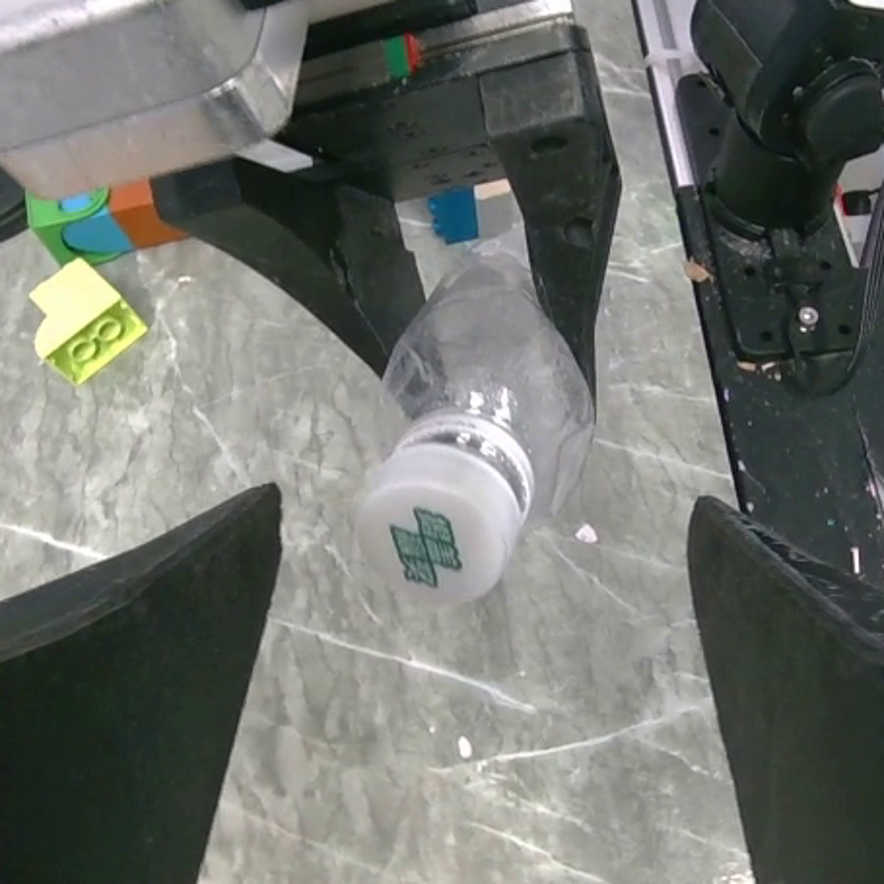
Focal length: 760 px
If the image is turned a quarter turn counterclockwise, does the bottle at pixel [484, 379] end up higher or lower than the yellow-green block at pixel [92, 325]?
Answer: higher
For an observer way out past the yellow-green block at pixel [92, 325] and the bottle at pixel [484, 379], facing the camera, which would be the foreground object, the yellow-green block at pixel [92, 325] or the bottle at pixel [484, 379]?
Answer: the yellow-green block
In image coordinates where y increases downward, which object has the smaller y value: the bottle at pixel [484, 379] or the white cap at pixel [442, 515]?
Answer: the bottle
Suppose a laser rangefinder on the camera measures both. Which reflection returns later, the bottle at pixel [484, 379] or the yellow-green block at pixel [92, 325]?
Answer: the yellow-green block
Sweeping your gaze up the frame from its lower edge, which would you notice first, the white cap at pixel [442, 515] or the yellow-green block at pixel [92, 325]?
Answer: the white cap
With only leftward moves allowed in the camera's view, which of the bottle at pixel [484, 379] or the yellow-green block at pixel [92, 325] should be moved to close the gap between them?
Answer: the bottle
